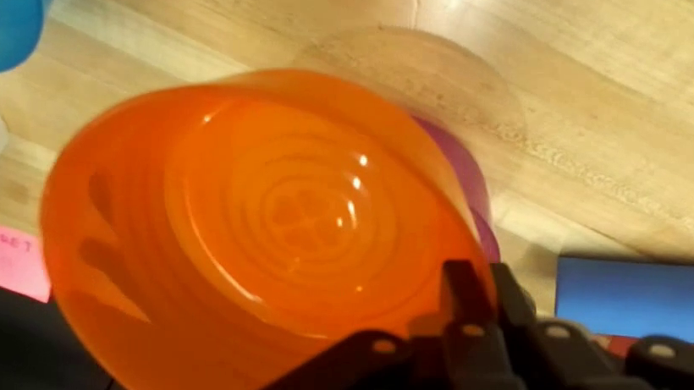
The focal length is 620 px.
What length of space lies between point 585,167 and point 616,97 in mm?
41

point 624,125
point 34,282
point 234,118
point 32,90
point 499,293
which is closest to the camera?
point 499,293

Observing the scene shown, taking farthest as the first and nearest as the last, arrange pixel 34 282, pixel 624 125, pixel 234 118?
pixel 34 282
pixel 624 125
pixel 234 118

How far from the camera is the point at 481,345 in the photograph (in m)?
0.118

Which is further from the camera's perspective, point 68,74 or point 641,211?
point 68,74

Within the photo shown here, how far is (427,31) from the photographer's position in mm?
249

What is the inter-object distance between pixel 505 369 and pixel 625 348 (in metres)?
0.285

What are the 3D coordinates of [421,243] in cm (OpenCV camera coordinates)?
(2.1, 1.4, 17.7)

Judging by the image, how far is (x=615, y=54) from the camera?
235 millimetres

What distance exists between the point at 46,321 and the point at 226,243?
8.014 ft

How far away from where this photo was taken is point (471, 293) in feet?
0.474

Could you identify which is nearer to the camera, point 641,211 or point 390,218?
point 390,218

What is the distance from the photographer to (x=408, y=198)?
17.1 centimetres

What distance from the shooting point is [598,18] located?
0.227m

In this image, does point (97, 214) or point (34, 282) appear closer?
point (97, 214)

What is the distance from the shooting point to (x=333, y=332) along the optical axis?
0.198 metres

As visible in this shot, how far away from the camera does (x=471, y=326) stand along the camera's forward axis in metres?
0.125

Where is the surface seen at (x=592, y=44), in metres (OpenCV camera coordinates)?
(0.093, -0.057, 0.235)

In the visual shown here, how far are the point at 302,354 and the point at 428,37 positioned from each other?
13.4 cm

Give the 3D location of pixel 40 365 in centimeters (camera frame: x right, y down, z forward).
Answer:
(-110.1, 61.7, 223.6)

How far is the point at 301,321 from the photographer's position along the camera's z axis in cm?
19.7

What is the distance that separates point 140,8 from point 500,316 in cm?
21.7

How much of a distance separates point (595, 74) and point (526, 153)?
5.1 centimetres
